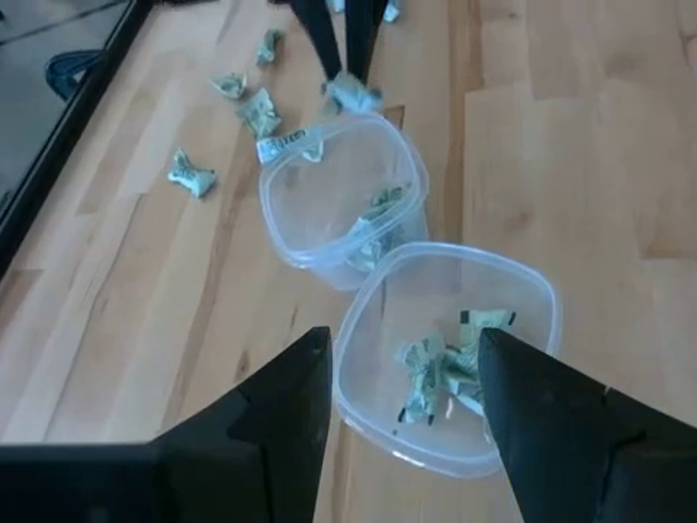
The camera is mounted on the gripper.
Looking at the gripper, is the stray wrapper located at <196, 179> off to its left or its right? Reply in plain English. For alignment with the stray wrapper located at <196, 179>, the direction of travel is left.
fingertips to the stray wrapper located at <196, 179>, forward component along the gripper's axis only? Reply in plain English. Looking down the gripper's axis, the fingertips are behind the stray wrapper located at <196, 179> by 0.272 m.
